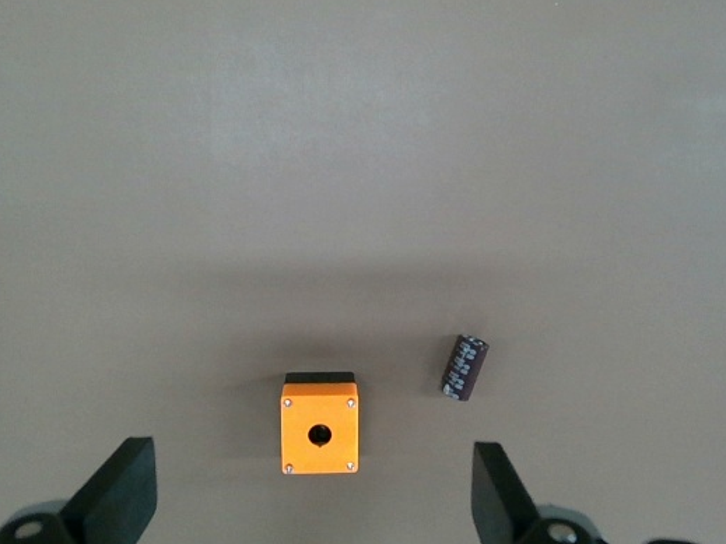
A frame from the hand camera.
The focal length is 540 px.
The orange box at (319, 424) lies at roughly 50.8 centimetres from the camera.
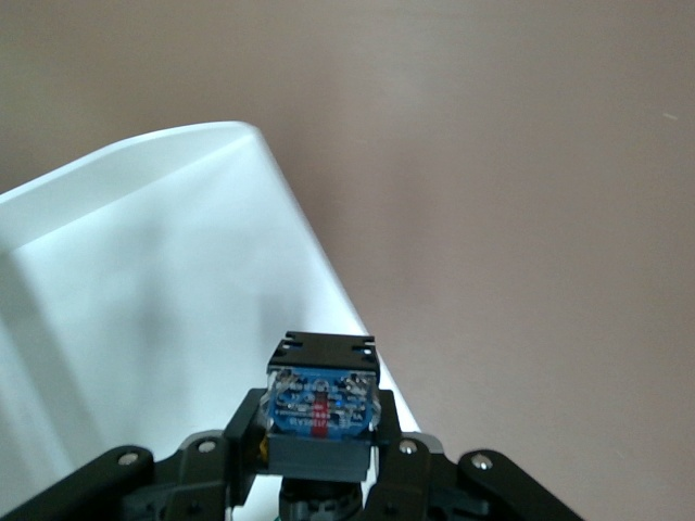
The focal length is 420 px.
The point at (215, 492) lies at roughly 9.3 centimetres from the camera.
